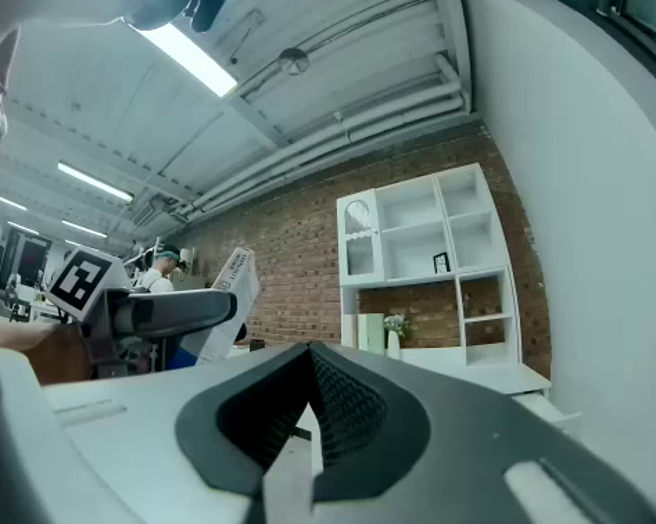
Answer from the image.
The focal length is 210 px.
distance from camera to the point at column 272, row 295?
Its depth is about 207.7 cm.
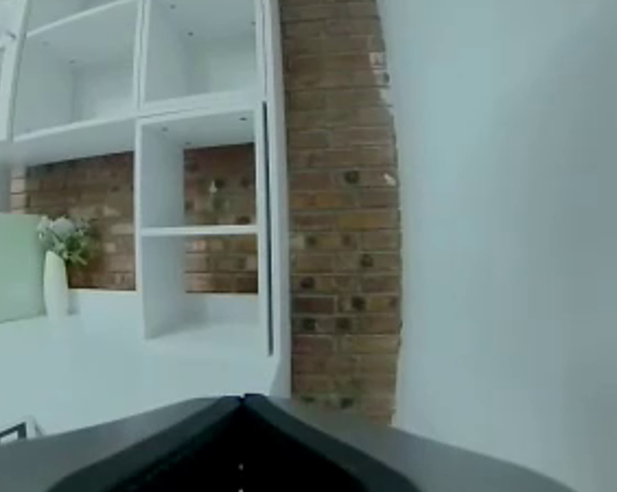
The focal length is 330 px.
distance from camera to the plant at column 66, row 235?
Its depth is about 82.0 cm.
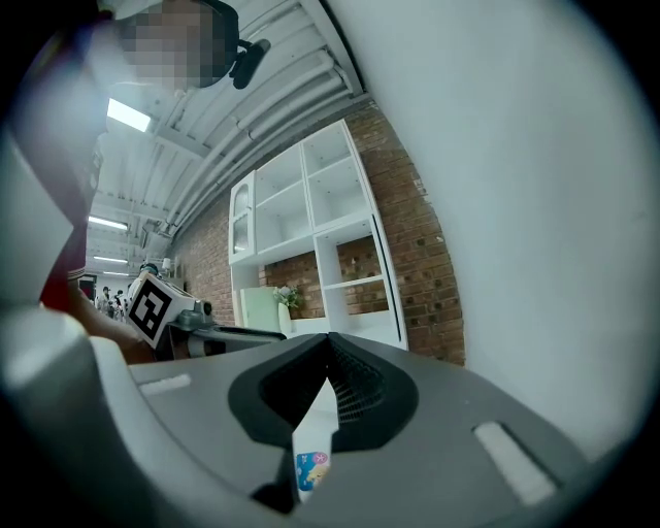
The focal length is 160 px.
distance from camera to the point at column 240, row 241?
Its depth is about 95.3 cm.
